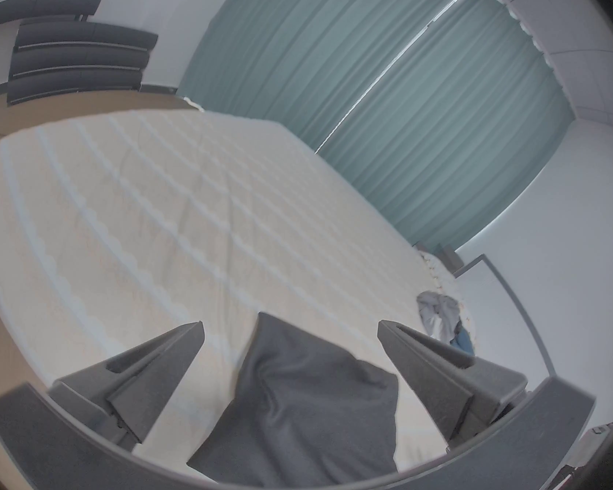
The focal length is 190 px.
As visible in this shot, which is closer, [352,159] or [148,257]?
[148,257]

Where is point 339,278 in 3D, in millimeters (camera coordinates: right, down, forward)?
(74, 77, 432)

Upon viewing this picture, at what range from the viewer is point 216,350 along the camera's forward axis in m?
0.180

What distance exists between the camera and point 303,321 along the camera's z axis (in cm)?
28.8

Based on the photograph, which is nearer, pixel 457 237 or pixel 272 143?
pixel 272 143

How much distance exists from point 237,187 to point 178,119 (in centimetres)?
29.9

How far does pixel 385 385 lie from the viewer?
0.289m

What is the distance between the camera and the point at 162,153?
0.283m

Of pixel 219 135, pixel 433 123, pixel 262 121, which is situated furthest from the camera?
pixel 433 123

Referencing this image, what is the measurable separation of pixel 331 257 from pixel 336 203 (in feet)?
1.209

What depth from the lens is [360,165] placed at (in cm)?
151.0

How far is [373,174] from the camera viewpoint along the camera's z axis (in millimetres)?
1525

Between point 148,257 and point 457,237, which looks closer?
point 148,257

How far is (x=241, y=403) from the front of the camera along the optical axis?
0.142 meters

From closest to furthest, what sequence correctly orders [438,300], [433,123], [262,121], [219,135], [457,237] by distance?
[219,135] < [438,300] < [262,121] < [433,123] < [457,237]

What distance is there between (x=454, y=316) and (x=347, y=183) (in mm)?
1029

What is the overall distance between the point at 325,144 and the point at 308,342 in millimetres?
1582

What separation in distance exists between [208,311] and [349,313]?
0.278 metres

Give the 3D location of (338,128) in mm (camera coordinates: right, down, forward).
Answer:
(278, -941, 1385)

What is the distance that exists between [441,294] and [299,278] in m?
0.724

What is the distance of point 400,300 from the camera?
61.3cm

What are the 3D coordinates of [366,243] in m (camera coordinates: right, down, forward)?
(0.225, -0.005, 0.707)

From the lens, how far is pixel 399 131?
4.248ft
